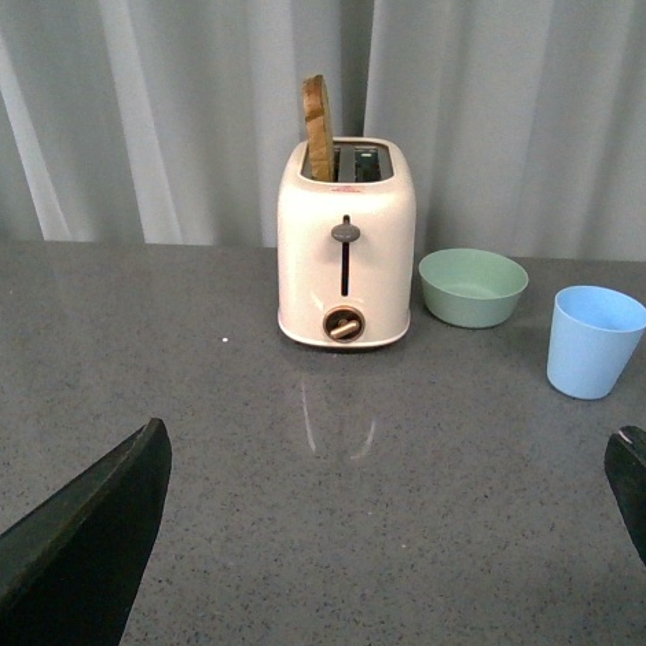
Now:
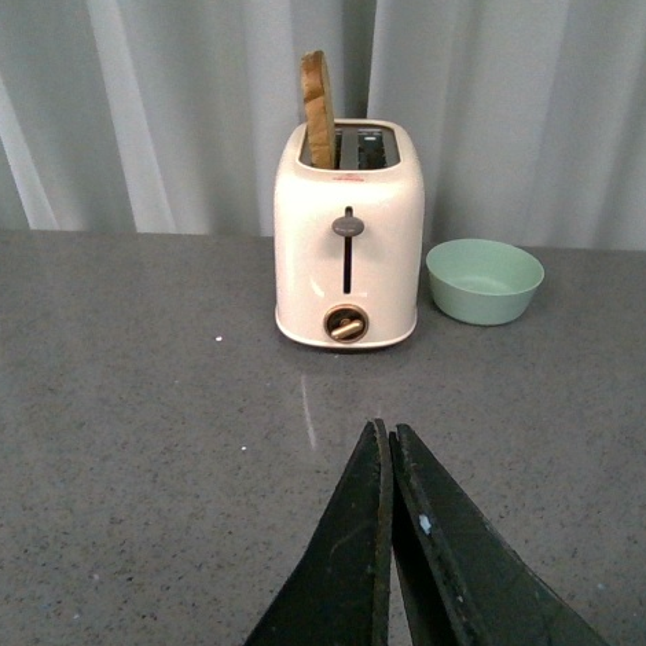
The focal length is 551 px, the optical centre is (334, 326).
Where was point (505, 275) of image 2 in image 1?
[492, 282]
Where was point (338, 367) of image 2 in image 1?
[337, 365]
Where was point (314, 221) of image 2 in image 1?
[314, 229]
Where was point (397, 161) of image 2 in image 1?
[391, 175]
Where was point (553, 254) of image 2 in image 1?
[538, 263]
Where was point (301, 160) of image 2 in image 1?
[303, 173]
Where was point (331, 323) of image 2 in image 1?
[330, 324]
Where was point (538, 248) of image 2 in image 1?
[524, 257]
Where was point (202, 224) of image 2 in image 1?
[208, 235]
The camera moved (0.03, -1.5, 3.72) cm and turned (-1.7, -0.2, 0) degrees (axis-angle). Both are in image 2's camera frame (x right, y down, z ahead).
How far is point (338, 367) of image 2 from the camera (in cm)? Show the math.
In image 1: (337, 365)
Lens distortion: small
Corrected for the turn = (337, 365) rotated by (1.7, 0.2, 0) degrees = (339, 349)
Disparity in y = 349 − 367 = -18 px
Pixels from centre = 349 − 326 = 23 px
Depth = (focal length × move down − pixels from centre × move ahead) / disparity = (551 × (-1.5) − 23 × 3.72) / (-18) = (-826.5 − 85.56) / (-18) = -912.06 / (-18) = 50.7 cm
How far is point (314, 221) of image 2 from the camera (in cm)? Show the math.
In image 1: (314, 229)
Lens distortion: small
Corrected for the turn = (314, 229) rotated by (1.7, 0.2, 0) degrees = (316, 212)
Disparity in y = 212 − 221 = -9 px, too small to triangulate
Depth ≈ 43.3 cm
